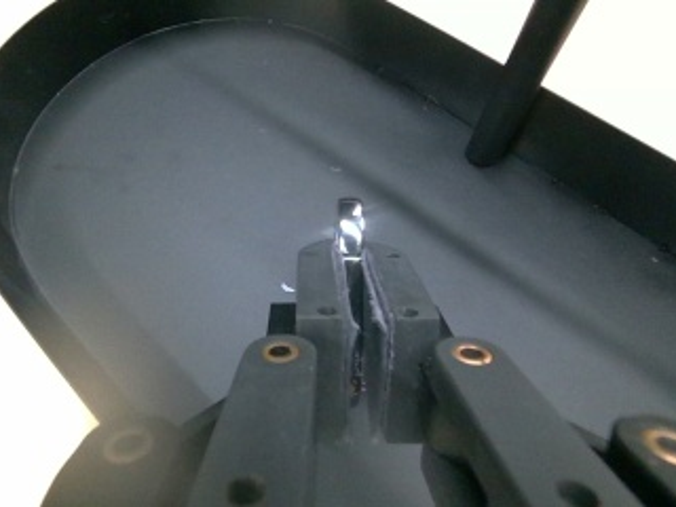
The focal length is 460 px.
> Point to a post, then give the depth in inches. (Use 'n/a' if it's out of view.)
(520, 85), 5 in
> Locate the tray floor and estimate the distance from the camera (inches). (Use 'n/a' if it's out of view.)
(176, 191), 6 in
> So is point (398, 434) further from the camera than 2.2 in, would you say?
yes
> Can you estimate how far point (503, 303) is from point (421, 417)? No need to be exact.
3 in
